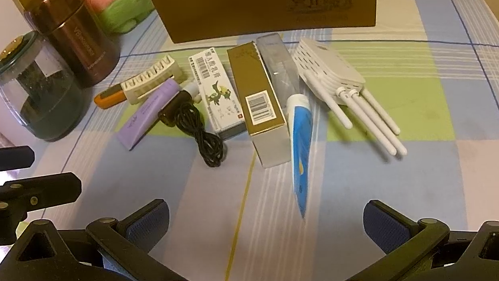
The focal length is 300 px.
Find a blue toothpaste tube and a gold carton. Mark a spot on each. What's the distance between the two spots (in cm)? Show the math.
Blue toothpaste tube: at (301, 146), depth ≈ 29.3 cm
Gold carton: at (257, 98), depth ≈ 29.8 cm
Gap in the image plane ≈ 6.4 cm
Depth gap = 29.8 - 29.3 = 0.5 cm
Straight-line distance = sqrt(gap in the image plane^2 + depth gap^2) = sqrt(6.4^2 + 0.5^2) = 6.4 cm
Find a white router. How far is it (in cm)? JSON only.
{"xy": [331, 78], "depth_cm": 30.3}
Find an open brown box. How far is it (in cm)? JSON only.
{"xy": [267, 9], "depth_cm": 42.3}
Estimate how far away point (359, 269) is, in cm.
23.5
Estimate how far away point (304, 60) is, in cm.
33.5
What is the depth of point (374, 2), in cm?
38.6
